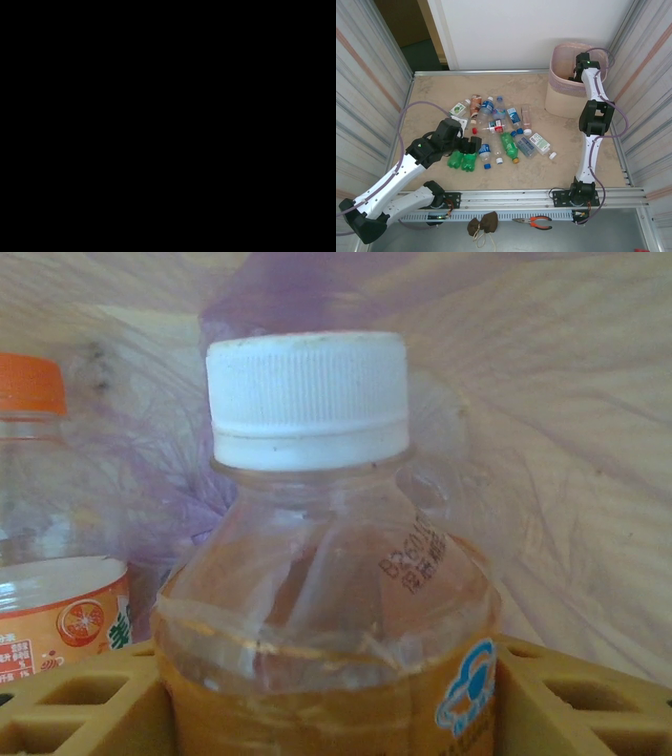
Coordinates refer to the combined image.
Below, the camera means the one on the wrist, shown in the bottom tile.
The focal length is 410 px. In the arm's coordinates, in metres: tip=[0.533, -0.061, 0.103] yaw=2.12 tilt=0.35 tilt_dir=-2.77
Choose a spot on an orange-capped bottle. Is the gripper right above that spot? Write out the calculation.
Orange-capped bottle: pixel (32, 462)
Where the gripper would land: (336, 650)
Gap right in the image ≈ -0.094 m
Gap up in the image ≈ 0.041 m
Image right, in the arm's axes = (cos(yaw), sin(yaw)) = (cos(2.12), sin(2.12)) = (-0.522, 0.853)
Image up, in the arm's axes = (-sin(yaw), cos(yaw)) = (-0.853, -0.522)
Move = gap right · image right + gap up · image up = -0.094 · (-0.522, 0.853) + 0.041 · (-0.853, -0.522) = (0.014, -0.102) m
Target = tip + move = (0.533, -0.061) + (0.014, -0.102) = (0.547, -0.163) m
Distance to move = √(0.014² + (-0.102)²) = 0.103 m
Lined up (within 0.02 m)? 0.103 ≥ 0.02, so no
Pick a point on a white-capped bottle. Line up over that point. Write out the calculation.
White-capped bottle: pixel (316, 568)
Where the gripper would land: (336, 650)
Gap right in the image ≈ -0.004 m
Gap up in the image ≈ 0.026 m
Image right, in the arm's axes = (cos(yaw), sin(yaw)) = (cos(2.12), sin(2.12)) = (-0.522, 0.853)
Image up, in the arm's axes = (-sin(yaw), cos(yaw)) = (-0.853, -0.522)
Move = gap right · image right + gap up · image up = -0.004 · (-0.522, 0.853) + 0.026 · (-0.853, -0.522) = (-0.020, -0.017) m
Target = tip + move = (0.533, -0.061) + (-0.020, -0.017) = (0.513, -0.078) m
Distance to move = √((-0.020)² + (-0.017)²) = 0.026 m
Lined up before moving (within 0.02 m)? 0.026 ≥ 0.02, so no
